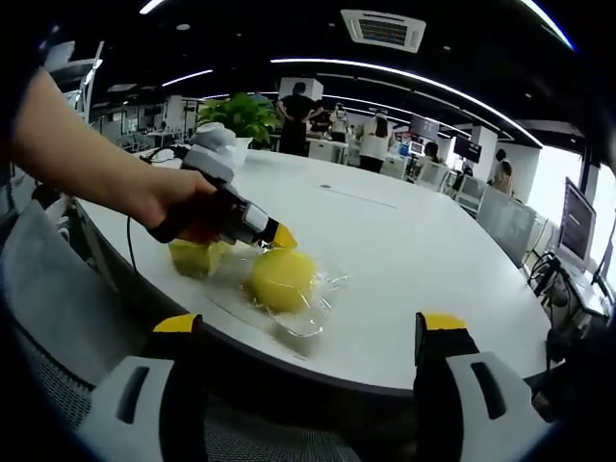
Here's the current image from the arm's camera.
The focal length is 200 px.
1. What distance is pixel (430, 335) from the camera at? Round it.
Around 0.07 metres.
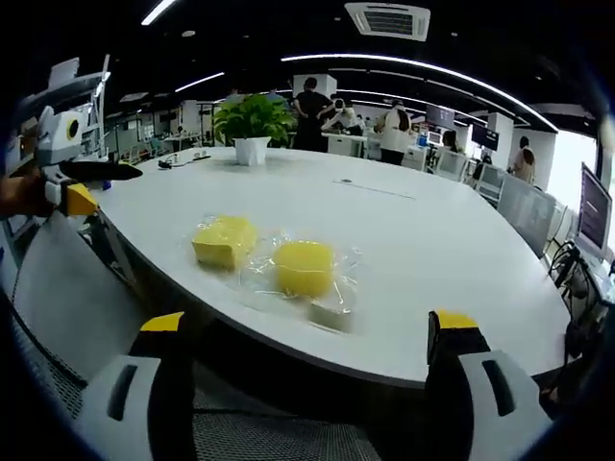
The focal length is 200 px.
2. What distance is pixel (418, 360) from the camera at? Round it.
Around 0.16 metres.
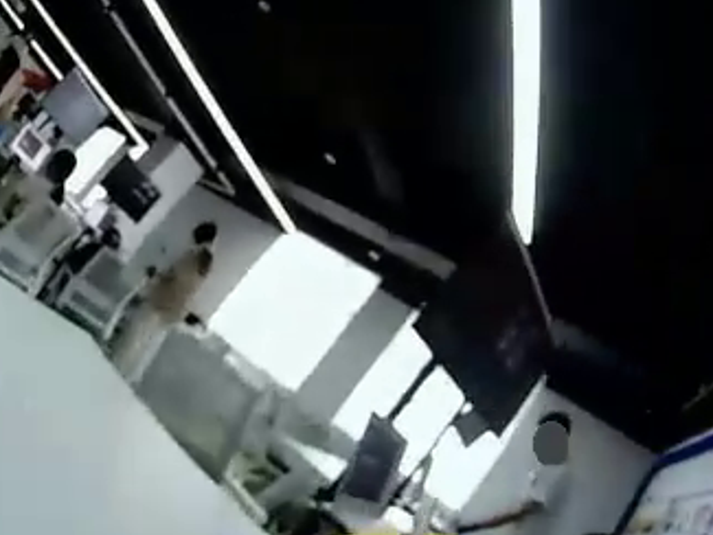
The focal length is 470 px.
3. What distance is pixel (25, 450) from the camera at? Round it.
Around 0.44 metres.
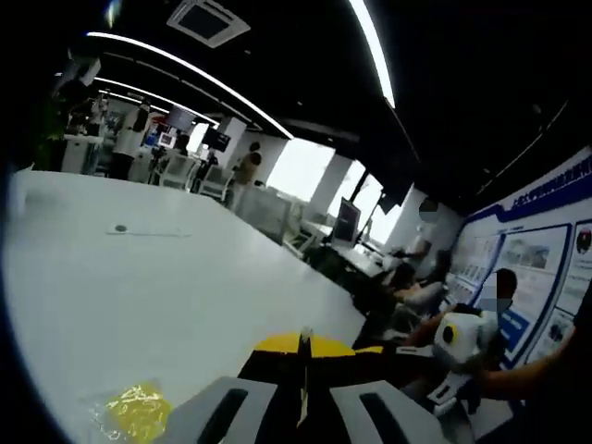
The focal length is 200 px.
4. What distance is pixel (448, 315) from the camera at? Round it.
Around 0.19 metres.
